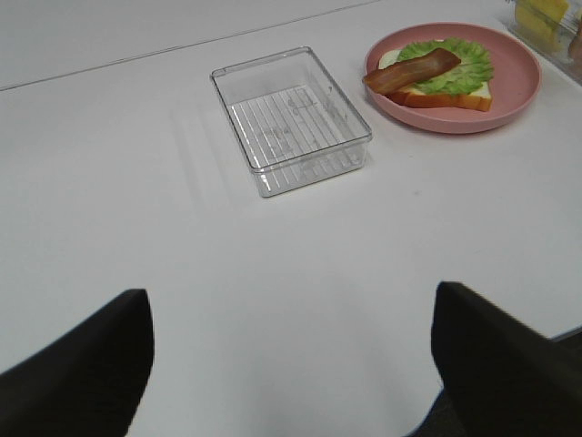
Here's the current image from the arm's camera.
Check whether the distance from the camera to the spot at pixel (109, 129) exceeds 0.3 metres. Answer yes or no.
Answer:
Yes
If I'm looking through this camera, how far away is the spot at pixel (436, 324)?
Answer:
Looks like 0.118 metres.
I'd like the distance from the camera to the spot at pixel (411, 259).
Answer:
Looks like 0.414 metres.
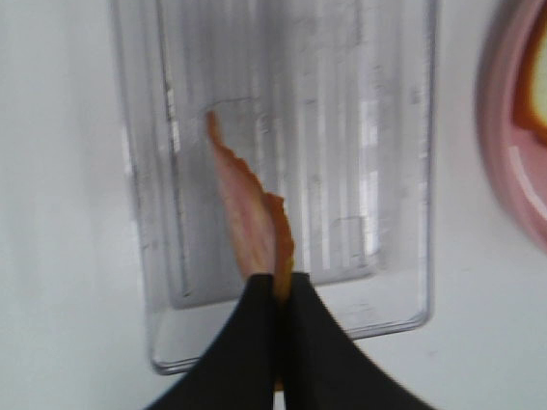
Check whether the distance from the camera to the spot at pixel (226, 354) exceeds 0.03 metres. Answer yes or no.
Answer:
Yes
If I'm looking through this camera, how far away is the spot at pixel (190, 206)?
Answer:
Looks like 0.246 metres.
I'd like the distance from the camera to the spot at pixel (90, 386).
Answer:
Looks like 0.256 metres.
